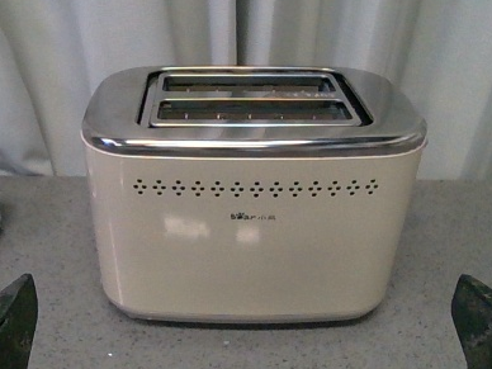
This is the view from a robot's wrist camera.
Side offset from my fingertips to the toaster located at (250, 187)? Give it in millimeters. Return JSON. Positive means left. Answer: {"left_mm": -30}
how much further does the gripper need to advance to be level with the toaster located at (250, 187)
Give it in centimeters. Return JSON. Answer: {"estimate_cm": 22.2}
